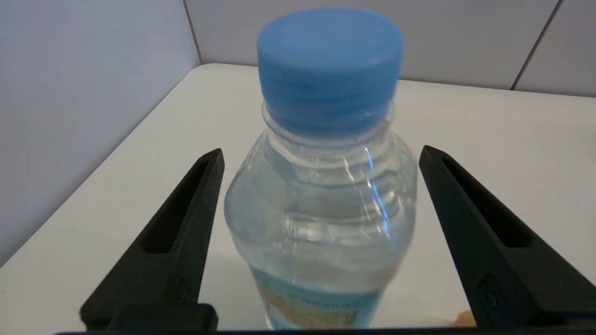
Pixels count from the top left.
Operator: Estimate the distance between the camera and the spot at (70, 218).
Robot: 24.2 centimetres.
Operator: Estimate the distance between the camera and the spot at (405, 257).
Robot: 21.3 centimetres.
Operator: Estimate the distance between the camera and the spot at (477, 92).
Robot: 35.5 centimetres.
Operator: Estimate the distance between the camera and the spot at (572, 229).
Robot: 22.6 centimetres.
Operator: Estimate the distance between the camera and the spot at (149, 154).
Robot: 29.3 centimetres.
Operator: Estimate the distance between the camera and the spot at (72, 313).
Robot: 19.1 centimetres.
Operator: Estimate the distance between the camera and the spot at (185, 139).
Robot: 30.8 centimetres.
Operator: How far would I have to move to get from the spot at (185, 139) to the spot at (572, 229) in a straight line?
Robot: 34.4 centimetres.
